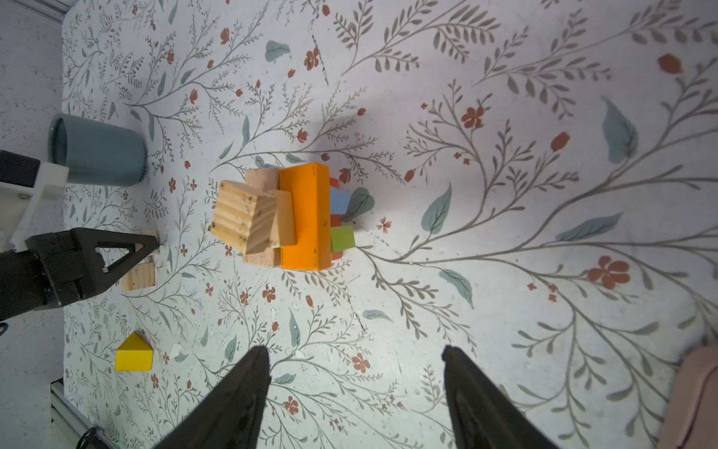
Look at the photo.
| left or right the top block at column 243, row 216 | left |
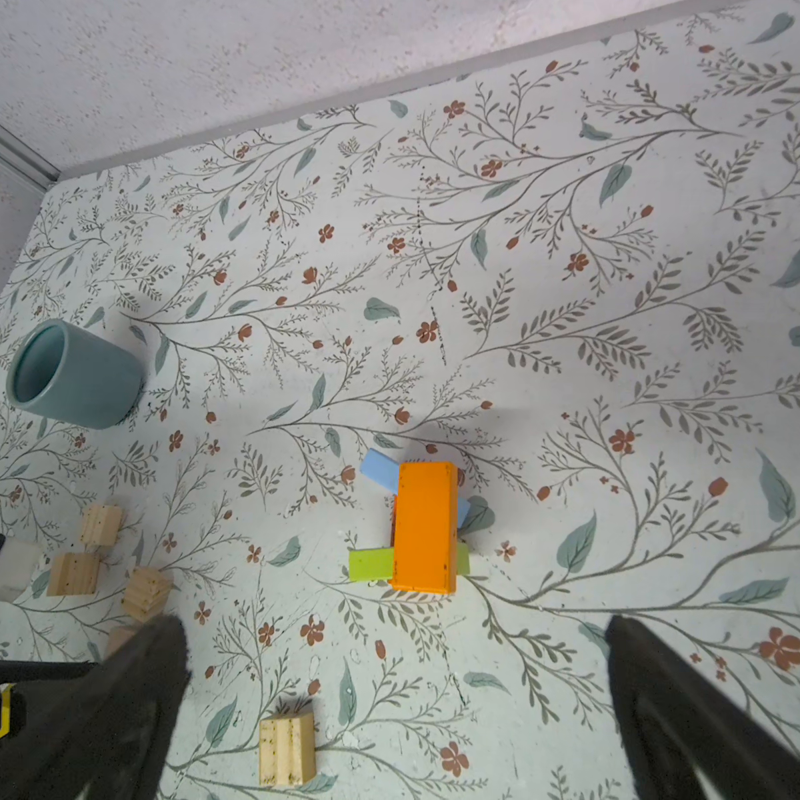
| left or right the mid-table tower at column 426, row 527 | right |
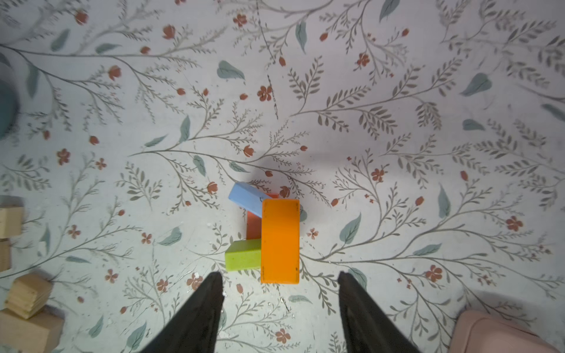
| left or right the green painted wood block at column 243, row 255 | left |
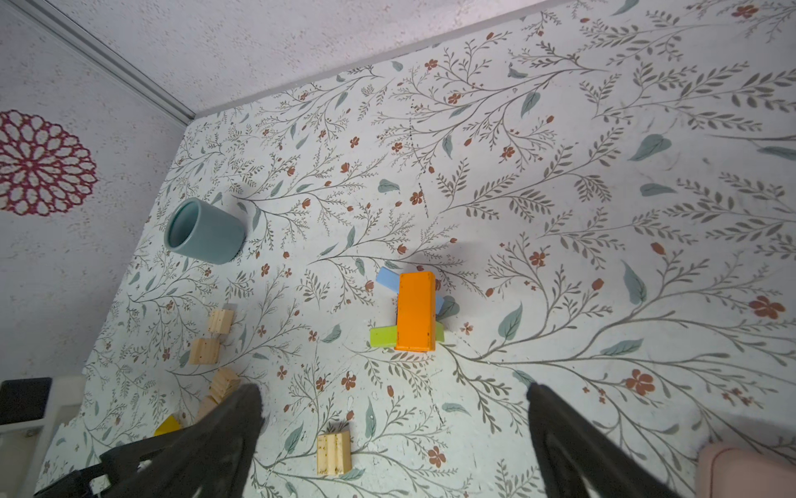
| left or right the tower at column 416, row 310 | right |
